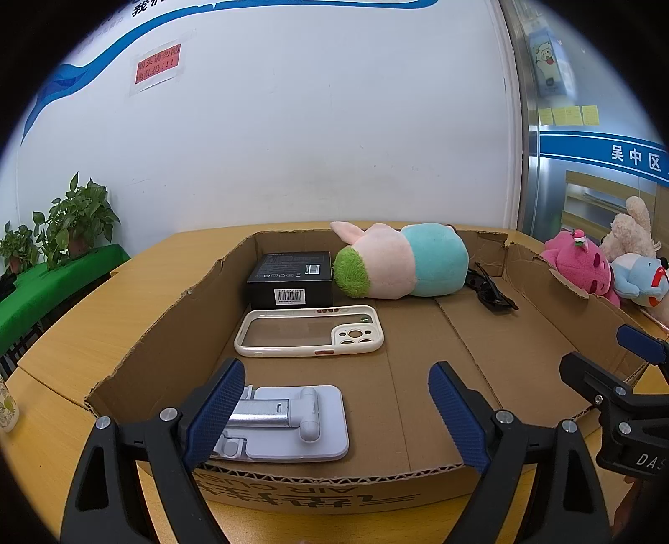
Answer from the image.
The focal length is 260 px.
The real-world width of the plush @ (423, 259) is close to 8.3 cm.
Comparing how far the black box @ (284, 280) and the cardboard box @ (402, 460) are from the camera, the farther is the black box.
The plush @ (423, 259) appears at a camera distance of 29.1 cm.
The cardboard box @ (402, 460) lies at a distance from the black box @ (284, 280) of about 21.5 cm.
